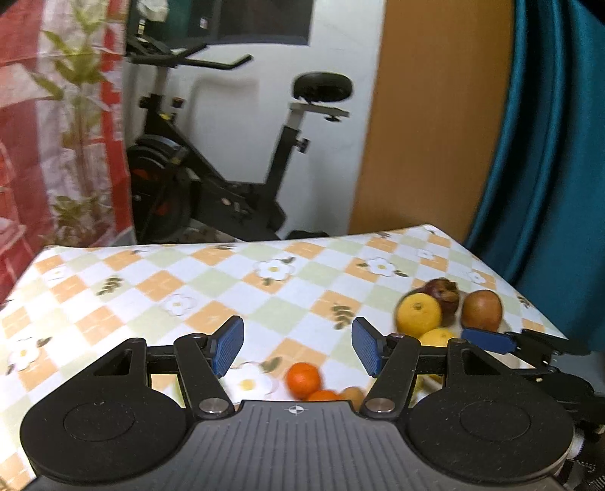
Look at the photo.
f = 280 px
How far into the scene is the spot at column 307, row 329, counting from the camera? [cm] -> The camera is 32.0 cm from the spot at column 307, row 329.
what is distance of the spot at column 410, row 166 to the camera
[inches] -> Estimated at 21.8 in.
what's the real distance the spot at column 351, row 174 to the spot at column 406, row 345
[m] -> About 1.145 m.
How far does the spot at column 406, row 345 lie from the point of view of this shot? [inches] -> The spot at column 406, row 345 sits about 3.6 in away.
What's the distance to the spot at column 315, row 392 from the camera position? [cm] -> Estimated at 22.8 cm.
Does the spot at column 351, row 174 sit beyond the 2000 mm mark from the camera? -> No.
